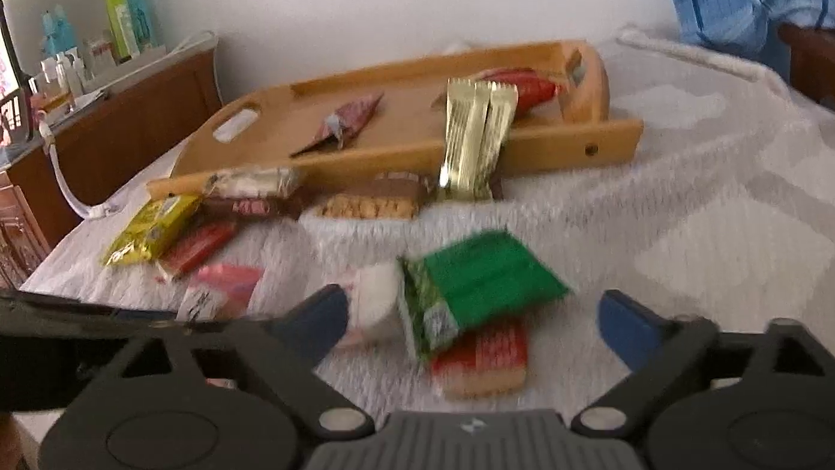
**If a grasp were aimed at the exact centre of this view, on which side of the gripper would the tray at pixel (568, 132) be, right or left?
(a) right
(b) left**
(a)

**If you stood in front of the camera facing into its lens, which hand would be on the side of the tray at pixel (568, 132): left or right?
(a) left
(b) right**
(a)

